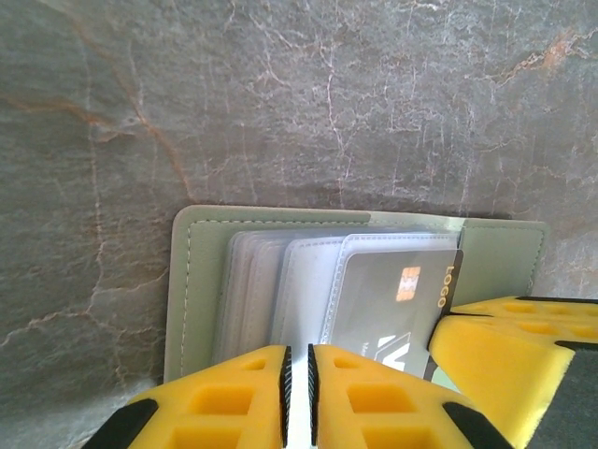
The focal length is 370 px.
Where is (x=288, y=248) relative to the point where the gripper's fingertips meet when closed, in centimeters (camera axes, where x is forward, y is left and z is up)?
(-0.5, 0.3, 2.9)

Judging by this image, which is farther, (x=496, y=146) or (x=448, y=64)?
(x=496, y=146)

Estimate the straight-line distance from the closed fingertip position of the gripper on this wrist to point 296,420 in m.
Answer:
0.028

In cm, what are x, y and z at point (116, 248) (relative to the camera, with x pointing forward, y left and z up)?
(7.9, 3.9, -0.5)

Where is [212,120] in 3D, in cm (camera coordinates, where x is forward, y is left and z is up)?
(8.2, 1.8, 2.4)

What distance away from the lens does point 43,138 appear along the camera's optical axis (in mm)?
67

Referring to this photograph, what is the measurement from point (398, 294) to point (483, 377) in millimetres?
37

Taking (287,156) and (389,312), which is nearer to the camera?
(287,156)

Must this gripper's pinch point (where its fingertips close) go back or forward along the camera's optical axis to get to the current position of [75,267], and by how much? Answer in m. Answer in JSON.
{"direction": "back", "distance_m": 0.017}

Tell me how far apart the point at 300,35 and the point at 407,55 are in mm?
36

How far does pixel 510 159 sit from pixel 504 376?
0.084m

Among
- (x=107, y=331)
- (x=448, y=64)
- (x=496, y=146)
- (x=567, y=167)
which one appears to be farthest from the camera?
(x=567, y=167)

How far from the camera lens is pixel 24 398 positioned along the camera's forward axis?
0.079 metres

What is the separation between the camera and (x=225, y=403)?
0.236 ft

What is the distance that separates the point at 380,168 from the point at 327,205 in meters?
0.021

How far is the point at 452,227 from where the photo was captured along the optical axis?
0.438 ft

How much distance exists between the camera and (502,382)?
10.8 cm

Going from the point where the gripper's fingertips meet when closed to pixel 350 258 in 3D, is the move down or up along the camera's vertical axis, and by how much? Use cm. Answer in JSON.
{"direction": "up", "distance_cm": 2.6}

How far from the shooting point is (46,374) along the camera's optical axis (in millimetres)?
79

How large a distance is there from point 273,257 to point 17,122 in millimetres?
56

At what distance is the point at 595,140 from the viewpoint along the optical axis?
17.8 centimetres

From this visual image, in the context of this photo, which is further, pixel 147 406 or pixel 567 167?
pixel 567 167

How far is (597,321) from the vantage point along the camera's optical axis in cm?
11.8

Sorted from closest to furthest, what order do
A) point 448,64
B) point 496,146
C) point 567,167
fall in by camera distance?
1. point 448,64
2. point 496,146
3. point 567,167

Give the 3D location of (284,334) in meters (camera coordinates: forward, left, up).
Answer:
(0.095, 0.003, -0.028)

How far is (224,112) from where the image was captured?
0.083 meters

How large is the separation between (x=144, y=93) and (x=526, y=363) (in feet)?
0.391
